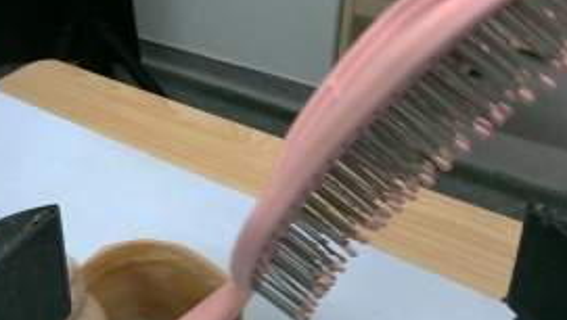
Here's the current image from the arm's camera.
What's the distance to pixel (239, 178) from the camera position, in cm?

37.0 cm.

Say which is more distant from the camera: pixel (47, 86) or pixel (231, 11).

Pixel (231, 11).

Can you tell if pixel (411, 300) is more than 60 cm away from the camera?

No.

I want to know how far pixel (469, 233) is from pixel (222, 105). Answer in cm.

126.1 cm.

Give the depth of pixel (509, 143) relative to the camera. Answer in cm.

146.1 cm.

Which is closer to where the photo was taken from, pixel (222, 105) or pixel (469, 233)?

Pixel (469, 233).

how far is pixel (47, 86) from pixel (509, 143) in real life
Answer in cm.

136.7 cm.

